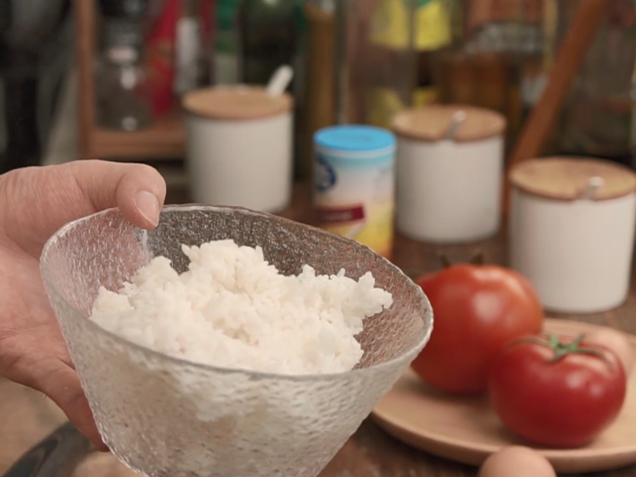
**What is the depth value of the wooden canister lid @ 444,121?
A) 68.3 cm B) 114.6 cm**
B

**Does the jar with yellow label sit beyond the 200 cm mark from the camera?
A) No B) Yes**
A

**Tell me how far into the scene the white ceramic canister @ 449,172 sits, measured from the camera.
A) 112.9 cm B) 69.5 cm**
A

**Can you tell me whether pixel 321,253 or pixel 535,394 is closer to the camera?
A) pixel 321,253 B) pixel 535,394**
A

**Need to know the nearer one: the textured glass bowl or the red tomato @ 556,390.
A) the red tomato B) the textured glass bowl**
B

**How far away from the viewer does pixel 408,173 sit?
A) 235.6 cm B) 55.7 cm C) 114.6 cm**
C

**Estimate how far from the lens pixel 228,160 is.
A) 55.2 cm B) 116.5 cm**
B

**Estimate how far the jar with yellow label @ 356,184 lies from the white ceramic canister @ 449,172 in the physical scene.
A) 12.7 cm B) 5.5 cm C) 19.2 cm D) 8.3 cm**
D

